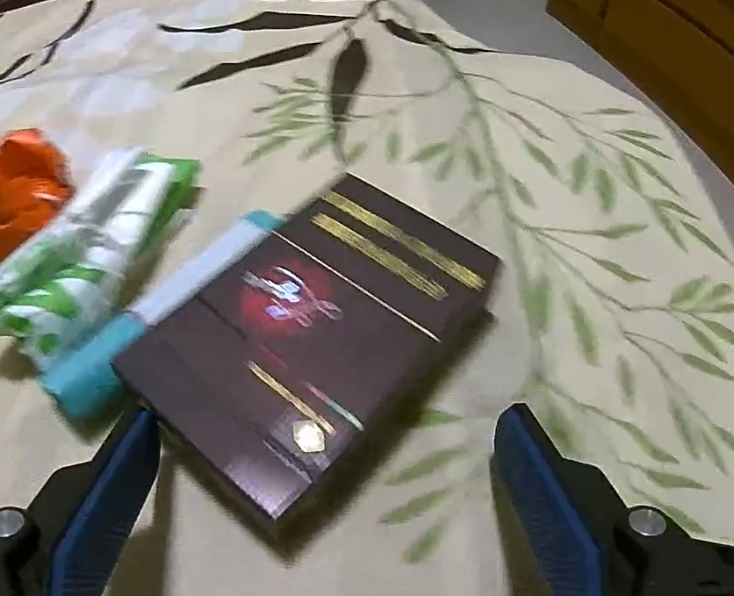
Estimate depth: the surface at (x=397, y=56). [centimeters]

Around 25.5 cm.

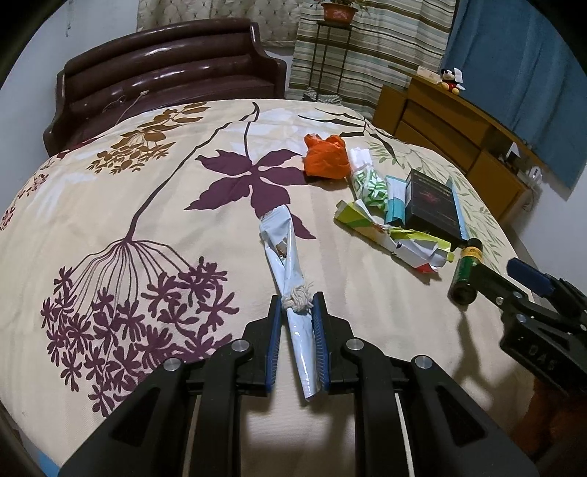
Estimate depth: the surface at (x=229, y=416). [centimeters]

Around 4.6 cm.

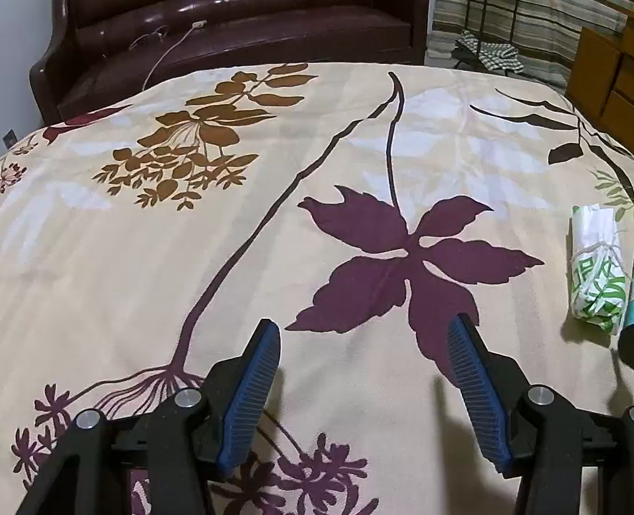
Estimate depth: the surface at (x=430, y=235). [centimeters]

Around 18.3 cm.

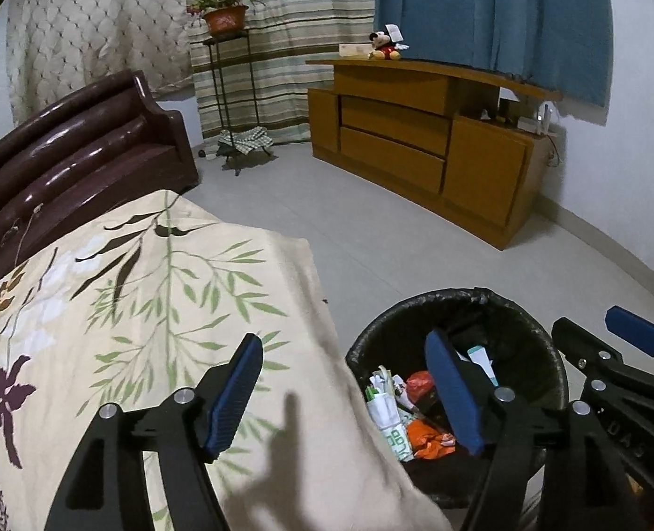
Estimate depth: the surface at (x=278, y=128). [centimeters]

Around 196.0 cm.

